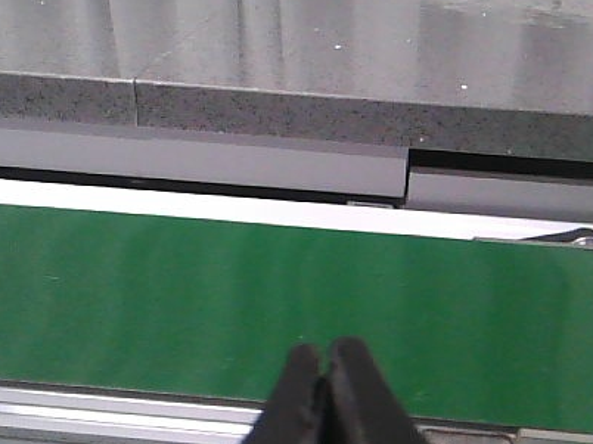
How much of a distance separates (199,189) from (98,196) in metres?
0.083

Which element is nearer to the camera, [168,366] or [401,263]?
[168,366]

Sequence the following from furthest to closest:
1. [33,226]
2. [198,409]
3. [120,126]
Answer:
1. [120,126]
2. [33,226]
3. [198,409]

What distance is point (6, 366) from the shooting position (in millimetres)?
301

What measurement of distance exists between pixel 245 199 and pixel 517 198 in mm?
226

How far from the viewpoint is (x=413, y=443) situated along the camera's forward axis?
83 millimetres

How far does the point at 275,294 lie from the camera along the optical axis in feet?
1.158

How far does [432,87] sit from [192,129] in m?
0.198

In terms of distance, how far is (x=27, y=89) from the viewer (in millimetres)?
581

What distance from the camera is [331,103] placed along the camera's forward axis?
560 mm

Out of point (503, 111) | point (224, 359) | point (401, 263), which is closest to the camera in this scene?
point (224, 359)

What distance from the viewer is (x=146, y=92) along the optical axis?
1.875 feet

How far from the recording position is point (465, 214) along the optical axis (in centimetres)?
60.5

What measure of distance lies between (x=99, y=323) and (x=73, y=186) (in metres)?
0.318

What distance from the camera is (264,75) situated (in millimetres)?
598

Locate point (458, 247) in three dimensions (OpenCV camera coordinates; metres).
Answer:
(0.089, 0.014, 0.399)

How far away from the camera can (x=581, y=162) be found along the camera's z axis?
1.918 ft

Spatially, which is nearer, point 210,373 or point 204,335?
point 210,373

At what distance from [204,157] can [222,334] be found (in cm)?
30.5

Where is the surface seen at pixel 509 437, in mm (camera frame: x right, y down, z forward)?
(80, 81, 275)

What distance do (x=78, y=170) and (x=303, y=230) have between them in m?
0.292

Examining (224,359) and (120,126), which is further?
(120,126)

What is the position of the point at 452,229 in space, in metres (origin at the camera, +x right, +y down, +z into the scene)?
(0.124, 0.006, 0.574)
